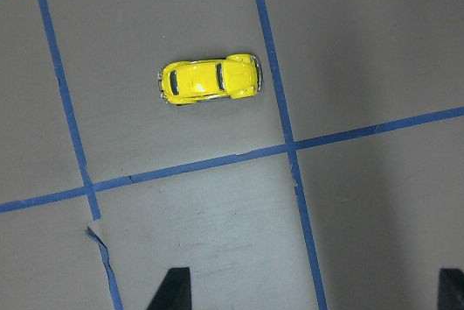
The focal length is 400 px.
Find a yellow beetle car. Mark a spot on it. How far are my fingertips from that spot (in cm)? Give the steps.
Where the fingertips would meet: at (311, 277), depth ≈ 16.0 cm
Yellow beetle car: at (234, 77), depth ≈ 43.3 cm
Ahead = object depth - fingertip depth = 43.3 - 16.0 = 27.3 cm
Right of the fingertips ≈ -6.2 cm
Down from the fingertips ≈ -11.4 cm
Straight-line distance = sqrt(ahead^2 + right^2 + down^2) = sqrt(27.3^2 + (-6.2)^2 + (-11.4)^2) = 30.2 cm
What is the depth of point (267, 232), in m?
0.479
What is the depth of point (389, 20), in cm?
45.3
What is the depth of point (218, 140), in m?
0.469
